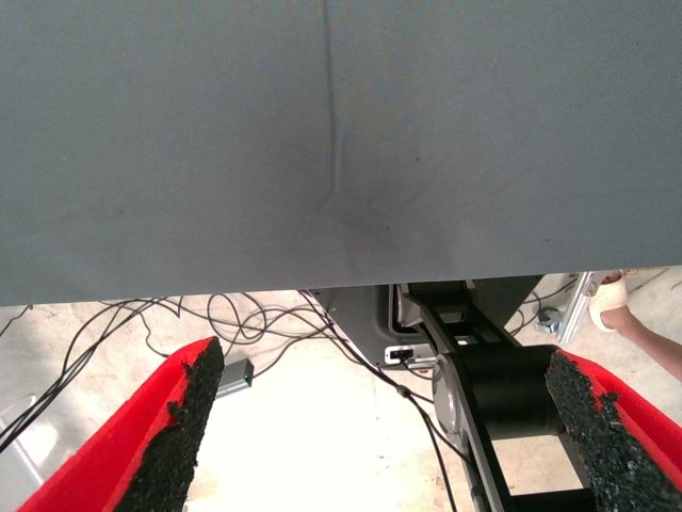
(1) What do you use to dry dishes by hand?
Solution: A tea towel.
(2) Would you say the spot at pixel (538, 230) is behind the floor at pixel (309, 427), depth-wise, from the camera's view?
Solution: No.
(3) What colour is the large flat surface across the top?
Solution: The large flat surface across the top is grey.
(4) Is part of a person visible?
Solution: Yes, at the right edge.
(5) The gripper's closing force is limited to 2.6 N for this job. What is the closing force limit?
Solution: The closing force limit is 2.6 N.
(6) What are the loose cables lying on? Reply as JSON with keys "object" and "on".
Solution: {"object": "loose cables", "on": "floor"}
